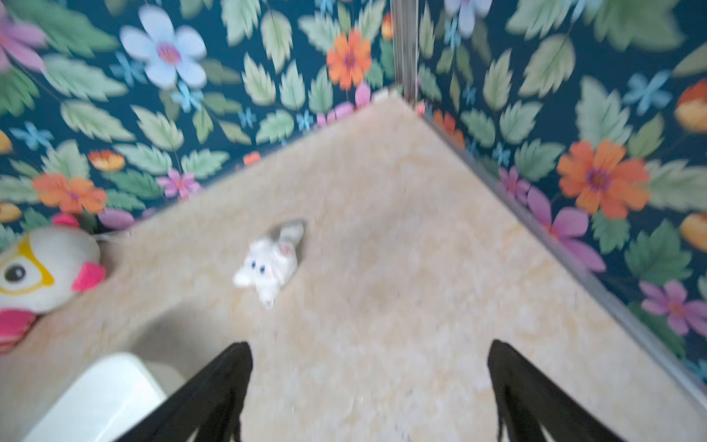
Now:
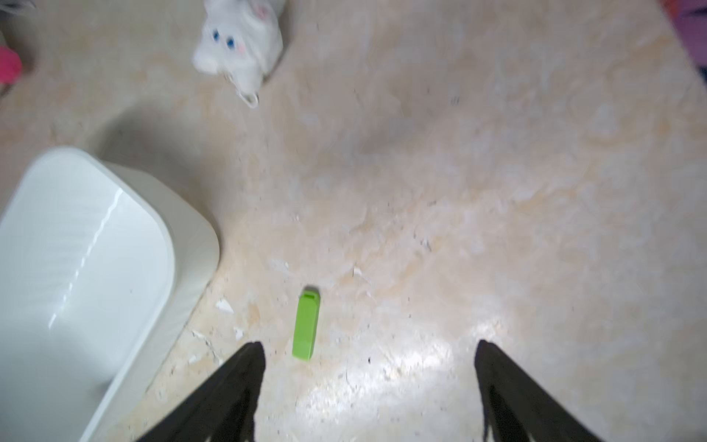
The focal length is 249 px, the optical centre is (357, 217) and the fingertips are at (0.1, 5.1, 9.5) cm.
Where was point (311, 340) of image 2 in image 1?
out of view
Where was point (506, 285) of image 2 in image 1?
out of view
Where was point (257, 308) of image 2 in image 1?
out of view
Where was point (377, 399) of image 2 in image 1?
out of view
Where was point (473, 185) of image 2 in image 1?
[440, 376]
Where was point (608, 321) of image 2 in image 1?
out of view
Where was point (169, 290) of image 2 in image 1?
out of view
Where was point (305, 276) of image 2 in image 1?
out of view
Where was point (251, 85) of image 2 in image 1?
[271, 295]
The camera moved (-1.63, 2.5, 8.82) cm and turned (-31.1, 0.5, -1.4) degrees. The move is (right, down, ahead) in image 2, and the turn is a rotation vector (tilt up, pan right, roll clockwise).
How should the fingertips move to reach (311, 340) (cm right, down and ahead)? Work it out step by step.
Match in image 1: out of view, so can't triangulate
Depth by eye ≈ 23.2 cm
Right of the camera ≈ -4.3 cm
Down from the camera ≈ 10.7 cm
From the fingertips = (right, down, depth) - fingertips = (-4.3, 10.7, 23.2) - (0.1, 5.1, 9.5) = (-4.4, 5.6, 13.7) cm
If I closed now, would that point be between the fingertips? no
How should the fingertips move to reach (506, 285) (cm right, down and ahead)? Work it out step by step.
Match in image 1: out of view, so can't triangulate
Depth by eye ≈ 21.2 cm
Right of the camera ≈ 12.6 cm
Down from the camera ≈ 5.4 cm
From the fingertips = (right, down, depth) - fingertips = (12.6, 5.4, 21.2) - (0.1, 5.1, 9.5) = (12.5, 0.3, 11.7) cm
If I closed now, would that point be between the fingertips? no
